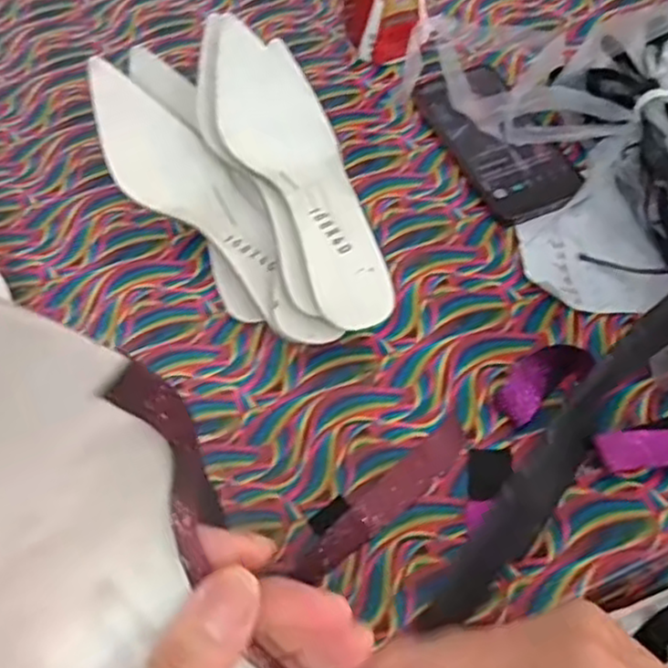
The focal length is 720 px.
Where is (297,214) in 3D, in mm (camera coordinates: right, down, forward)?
(-26, -84, 506)

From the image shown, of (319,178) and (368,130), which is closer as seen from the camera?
(319,178)

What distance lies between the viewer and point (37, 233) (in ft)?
1.859

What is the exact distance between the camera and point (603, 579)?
1.325 feet

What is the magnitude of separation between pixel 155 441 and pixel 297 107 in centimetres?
40.2

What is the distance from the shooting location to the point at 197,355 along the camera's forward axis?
497 mm

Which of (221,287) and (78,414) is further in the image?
(221,287)

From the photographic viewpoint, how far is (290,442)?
46.2cm

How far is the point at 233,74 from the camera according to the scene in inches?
21.19

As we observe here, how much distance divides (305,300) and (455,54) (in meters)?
0.314

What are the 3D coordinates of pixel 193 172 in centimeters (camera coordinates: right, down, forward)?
(-10.5, -12.0, 53.4)

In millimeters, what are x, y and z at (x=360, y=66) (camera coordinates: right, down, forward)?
(24, -242, 648)

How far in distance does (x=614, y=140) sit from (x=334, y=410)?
29.0cm

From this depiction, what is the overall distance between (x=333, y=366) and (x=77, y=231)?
0.794ft

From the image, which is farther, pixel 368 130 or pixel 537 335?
pixel 368 130

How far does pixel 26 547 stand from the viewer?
0.610 ft

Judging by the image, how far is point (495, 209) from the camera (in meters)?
0.543

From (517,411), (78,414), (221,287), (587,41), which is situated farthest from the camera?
(587,41)

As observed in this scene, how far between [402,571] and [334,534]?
45 mm

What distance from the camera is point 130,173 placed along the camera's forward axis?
1.701 ft

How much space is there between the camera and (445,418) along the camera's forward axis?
46.2cm

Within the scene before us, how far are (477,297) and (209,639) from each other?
0.349m

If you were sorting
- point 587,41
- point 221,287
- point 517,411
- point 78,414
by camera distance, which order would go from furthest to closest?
point 587,41 > point 221,287 > point 517,411 > point 78,414
